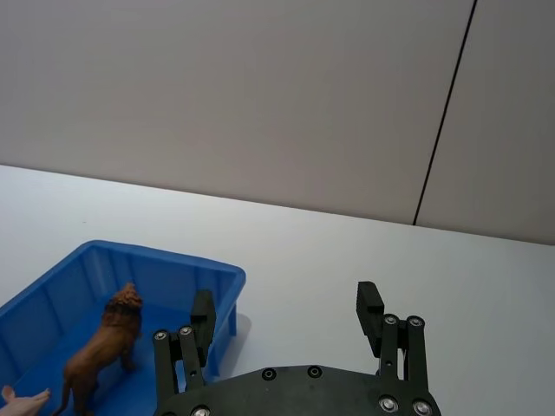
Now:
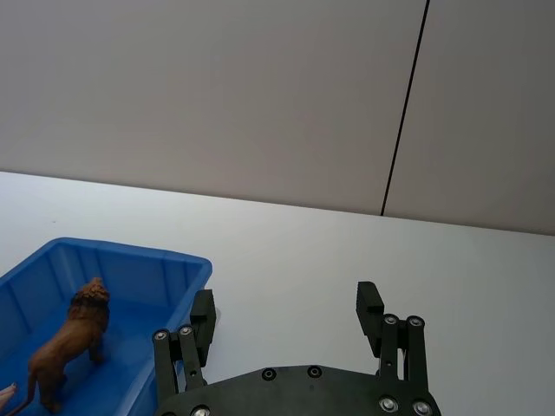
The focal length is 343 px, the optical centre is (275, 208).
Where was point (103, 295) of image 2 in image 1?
[137, 302]
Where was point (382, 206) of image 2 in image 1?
[415, 215]
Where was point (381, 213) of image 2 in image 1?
[414, 222]
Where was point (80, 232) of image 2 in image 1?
[109, 234]
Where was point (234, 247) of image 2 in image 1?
[263, 254]
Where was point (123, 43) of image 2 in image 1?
[157, 45]
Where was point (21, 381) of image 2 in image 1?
[55, 387]
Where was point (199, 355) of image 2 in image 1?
on the gripper
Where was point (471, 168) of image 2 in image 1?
[513, 178]
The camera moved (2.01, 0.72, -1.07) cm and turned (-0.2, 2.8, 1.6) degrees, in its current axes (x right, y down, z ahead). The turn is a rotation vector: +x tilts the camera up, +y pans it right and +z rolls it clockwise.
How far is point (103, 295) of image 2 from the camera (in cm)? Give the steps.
Match in image 1: (137, 302)
Lens distortion: small
With the camera's turn undone = (137, 302) rotated by (0.2, -2.8, -1.6) degrees = (120, 307)
Parallax in x = 120 - 103 = 17 px
Pixels from centre = 120 - 275 = -155 px
Depth = (focal length * move right - pixels from centre * move ahead) / parallax = (343 * 2.01 - (-155) * (-1.07)) / 17 = (689.43 - 165.85) / 17 = 523.58 / 17 = 30.8 cm
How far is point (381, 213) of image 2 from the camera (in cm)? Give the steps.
Match in image 1: (414, 222)
Lens distortion: small
With the camera's turn undone = (414, 222) rotated by (0.2, -2.8, -1.6) degrees = (395, 217)
Parallax in x = 395 - 381 = 14 px
Pixels from centre = 395 - 275 = 120 px
Depth = (focal length * move right - pixels from centre * move ahead) / parallax = (343 * 2.01 - 120 * (-1.07)) / 14 = (689.43 - (-128.4)) / 14 = 817.83 / 14 = 58.4 cm
